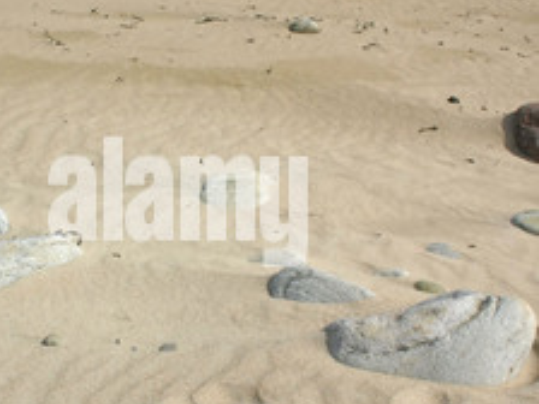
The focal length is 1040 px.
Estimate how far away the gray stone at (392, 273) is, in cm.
444.5
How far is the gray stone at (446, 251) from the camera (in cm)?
484.0
